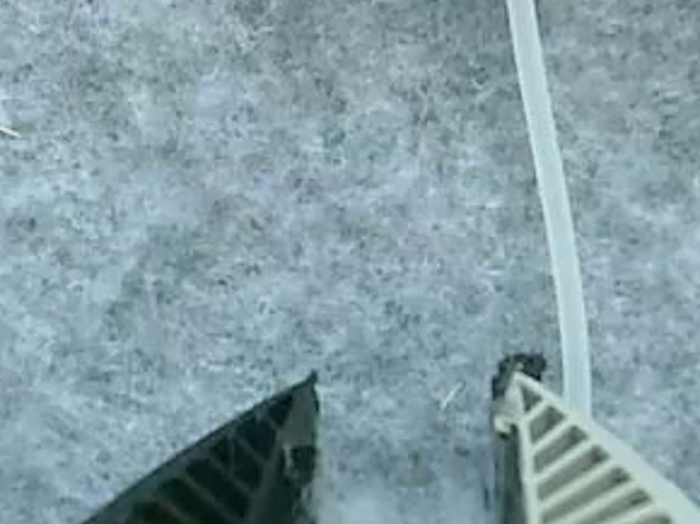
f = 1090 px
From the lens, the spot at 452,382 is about 0.130 meters away.
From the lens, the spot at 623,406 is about 0.128 meters away.
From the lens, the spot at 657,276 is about 0.128 meters away.
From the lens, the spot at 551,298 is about 0.129 meters away.
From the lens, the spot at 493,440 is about 0.121 meters away.
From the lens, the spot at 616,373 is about 0.128 meters away.
